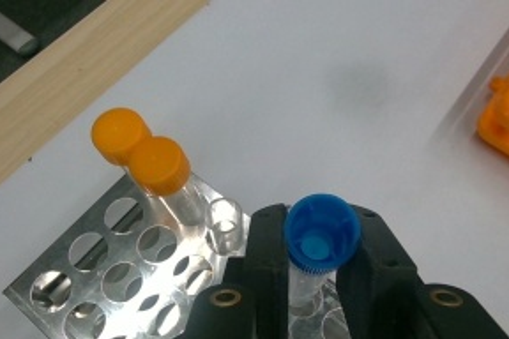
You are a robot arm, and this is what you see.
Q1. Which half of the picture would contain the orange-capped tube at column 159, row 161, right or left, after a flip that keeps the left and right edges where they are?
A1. Left.

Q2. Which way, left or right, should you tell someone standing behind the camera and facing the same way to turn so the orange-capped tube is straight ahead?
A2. Left.

